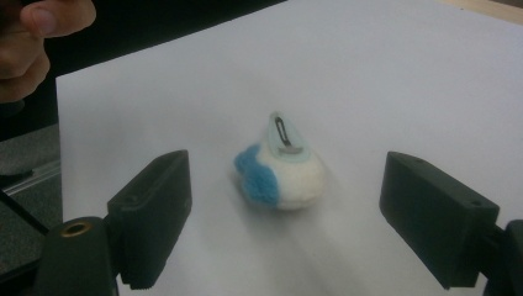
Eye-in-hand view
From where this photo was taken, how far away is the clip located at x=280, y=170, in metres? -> Its depth is about 0.164 metres.
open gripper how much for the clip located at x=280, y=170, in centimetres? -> Roughly 5.5 centimetres.
